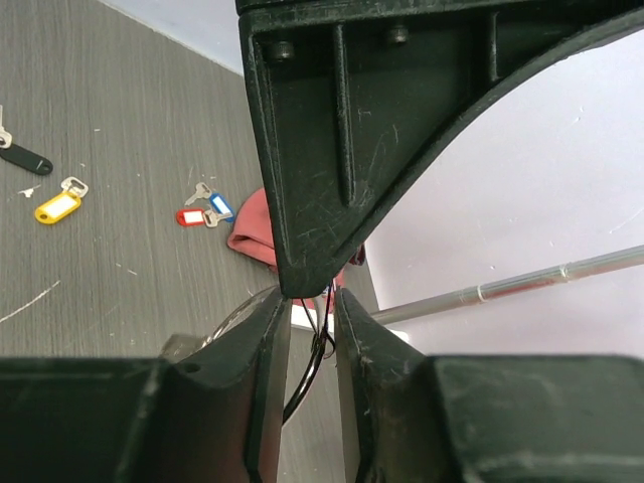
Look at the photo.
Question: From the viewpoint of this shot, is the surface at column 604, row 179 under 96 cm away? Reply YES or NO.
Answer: YES

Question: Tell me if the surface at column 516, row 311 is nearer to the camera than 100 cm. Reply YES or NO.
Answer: YES

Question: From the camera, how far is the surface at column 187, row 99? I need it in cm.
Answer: 61.3 cm

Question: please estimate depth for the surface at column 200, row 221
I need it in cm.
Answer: 54.3 cm

